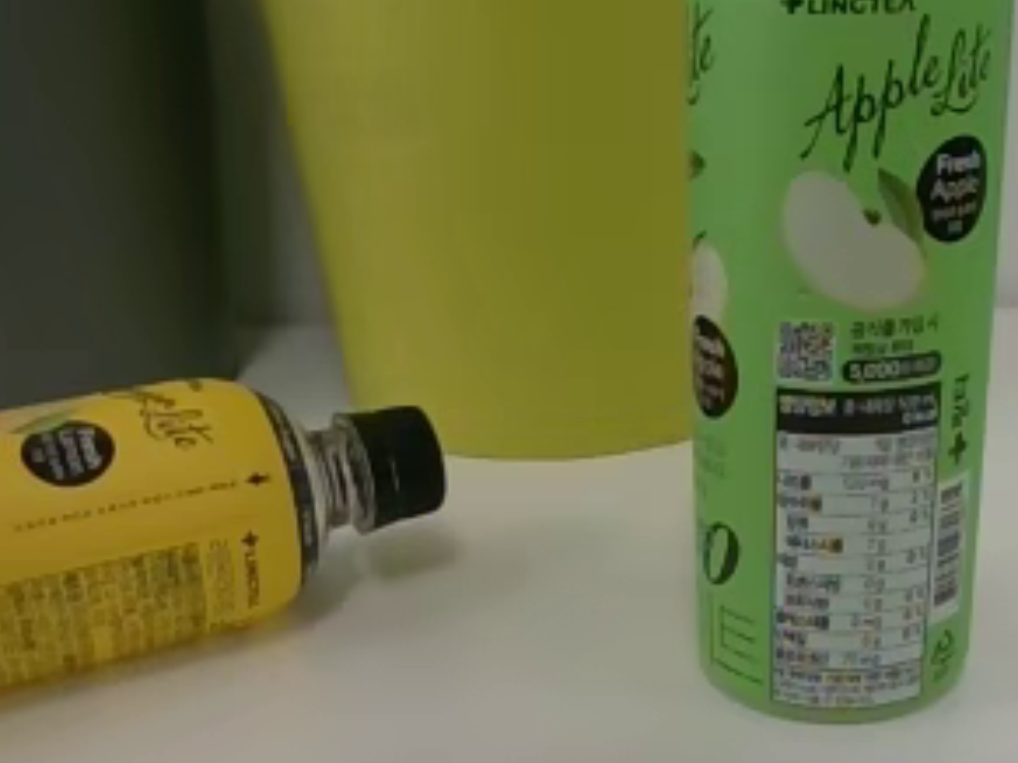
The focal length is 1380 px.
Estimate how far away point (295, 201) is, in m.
0.581
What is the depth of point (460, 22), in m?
0.389
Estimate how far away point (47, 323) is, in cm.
45.9
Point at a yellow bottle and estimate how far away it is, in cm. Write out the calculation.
Position in the image: (106, 544)
Endpoints: (99, 392), (154, 656)
Apparent size = sqrt((154 - 99)**2 + (656 - 392)**2) = 270 px
Physical size ~ 6.4 cm
Distance from the camera = focal length * physical size / apparent size = 1380 * 6.4 / 270 = 32.7 cm
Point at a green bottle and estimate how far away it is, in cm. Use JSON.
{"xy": [848, 208], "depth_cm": 25.3}
